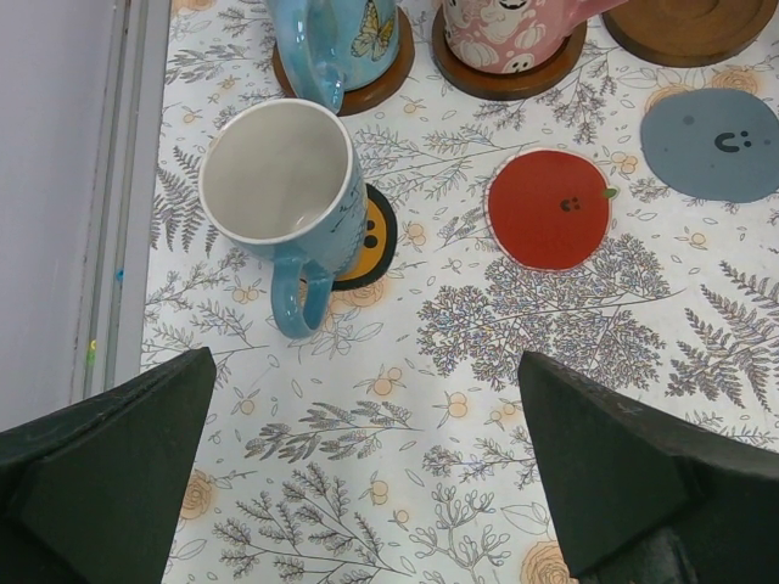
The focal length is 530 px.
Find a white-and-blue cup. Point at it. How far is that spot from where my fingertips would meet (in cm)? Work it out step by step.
Where the fingertips would meet: at (363, 363), depth ≈ 14.9 cm
White-and-blue cup: at (284, 195), depth ≈ 32.8 cm
Forward = object depth - fingertip depth = 32.8 - 14.9 = 17.9 cm
Right of the fingertips ≈ -5.2 cm
Down from the fingertips ≈ -8.3 cm
Distance = sqrt(forward^2 + right^2 + down^2) = sqrt(17.9^2 + (-5.2)^2 + (-8.3)^2) = 20.4 cm
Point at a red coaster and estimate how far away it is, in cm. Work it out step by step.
Pixel: (549, 194)
Edges: (488, 193), (606, 226)
Span in the image = sqrt((606 - 488)^2 + (226 - 193)^2) = 123 px
Real span ≈ 7.8 cm
Distance from the camera = focal length * real span / span in the image = 530 * 7.8 / 123 = 33.6 cm
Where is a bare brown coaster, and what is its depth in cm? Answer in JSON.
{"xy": [682, 33], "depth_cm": 35.4}
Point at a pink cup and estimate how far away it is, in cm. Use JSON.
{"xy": [506, 33], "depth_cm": 32.5}
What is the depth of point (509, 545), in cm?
29.0
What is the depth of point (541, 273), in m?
0.331
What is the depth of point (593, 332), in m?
0.315
